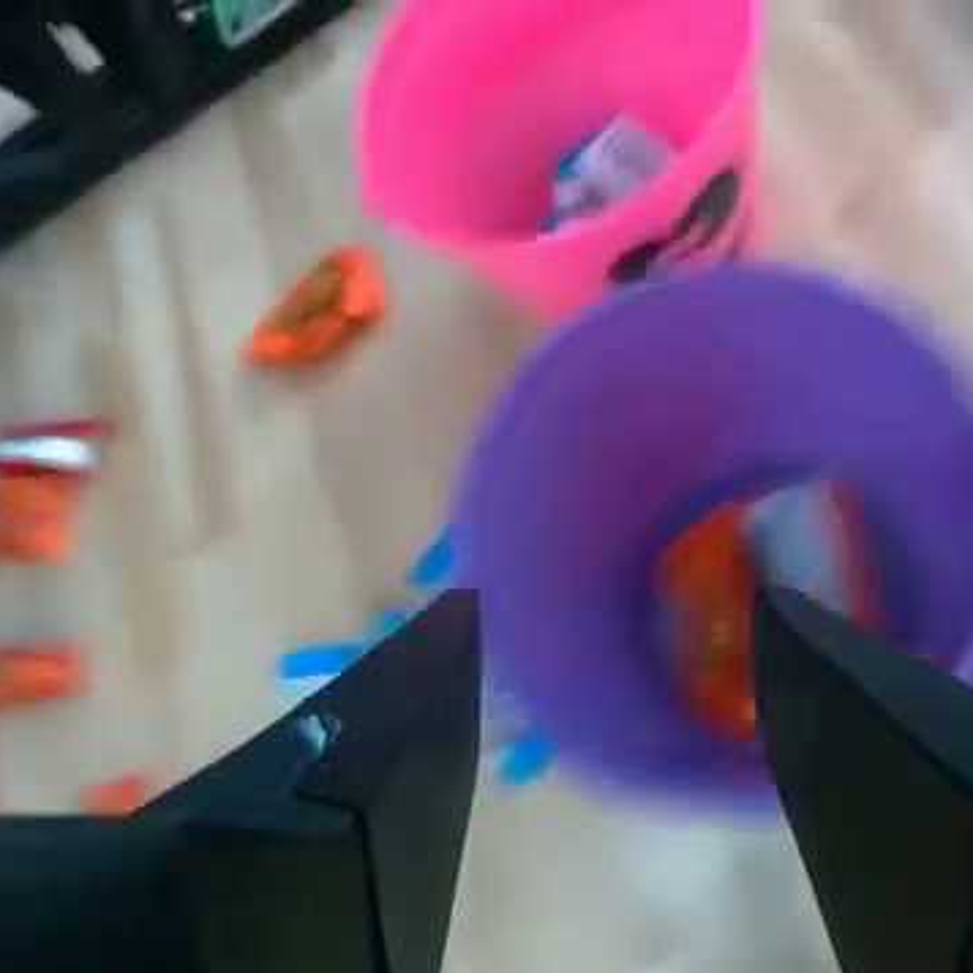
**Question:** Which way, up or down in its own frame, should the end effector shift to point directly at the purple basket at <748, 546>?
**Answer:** down

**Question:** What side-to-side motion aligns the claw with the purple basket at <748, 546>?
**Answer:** 5.8 centimeters right

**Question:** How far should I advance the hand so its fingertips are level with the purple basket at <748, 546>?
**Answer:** ~19.3 centimeters

